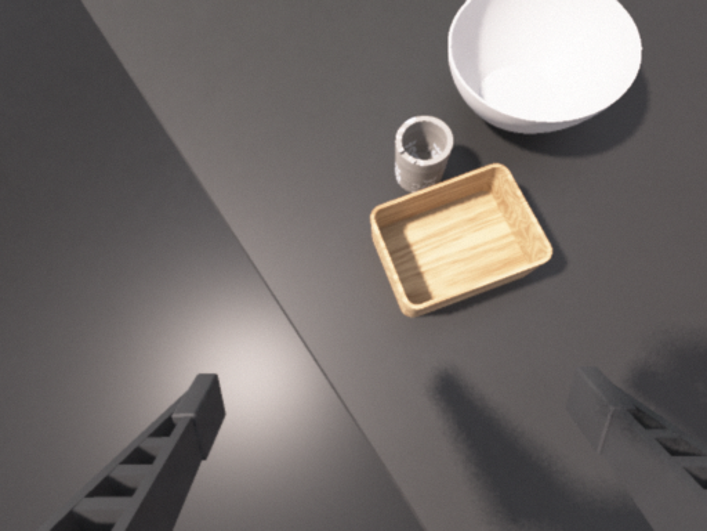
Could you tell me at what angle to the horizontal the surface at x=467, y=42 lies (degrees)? 58 degrees.
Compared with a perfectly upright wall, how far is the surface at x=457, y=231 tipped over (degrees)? 90 degrees.
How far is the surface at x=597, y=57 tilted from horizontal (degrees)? 57 degrees.
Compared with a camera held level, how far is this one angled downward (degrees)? 73 degrees.
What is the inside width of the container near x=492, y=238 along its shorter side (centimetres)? 6.7cm.
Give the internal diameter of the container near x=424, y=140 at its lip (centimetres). 3.0cm.
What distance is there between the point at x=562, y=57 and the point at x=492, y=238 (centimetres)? 15.5cm.
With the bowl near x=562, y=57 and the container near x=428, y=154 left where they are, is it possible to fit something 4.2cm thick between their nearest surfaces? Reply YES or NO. NO.
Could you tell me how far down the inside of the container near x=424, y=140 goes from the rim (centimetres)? 3.5cm.
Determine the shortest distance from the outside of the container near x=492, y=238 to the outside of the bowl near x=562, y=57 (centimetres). 2.7cm.
